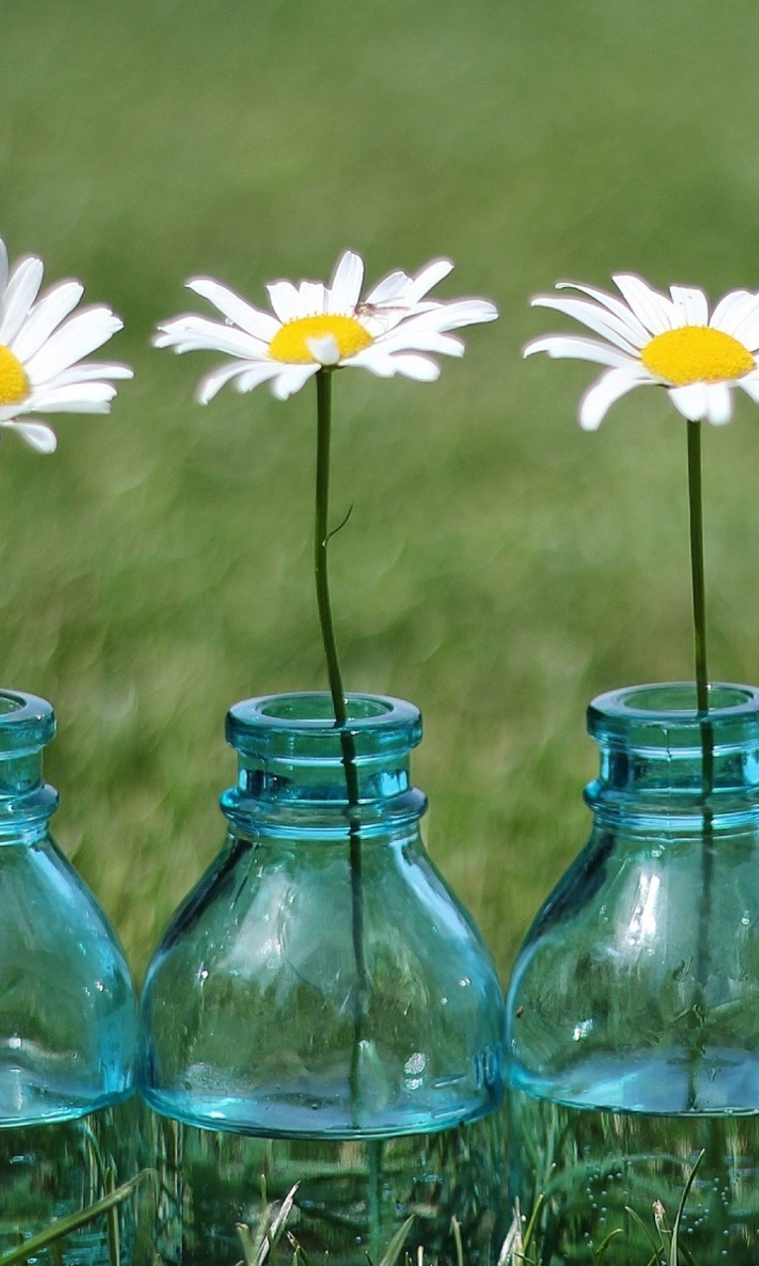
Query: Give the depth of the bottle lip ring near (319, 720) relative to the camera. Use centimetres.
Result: 62 cm
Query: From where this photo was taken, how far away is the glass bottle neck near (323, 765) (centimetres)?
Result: 60 cm
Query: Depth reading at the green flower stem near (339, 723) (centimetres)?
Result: 60 cm
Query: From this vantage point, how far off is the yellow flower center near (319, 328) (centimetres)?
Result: 59 cm
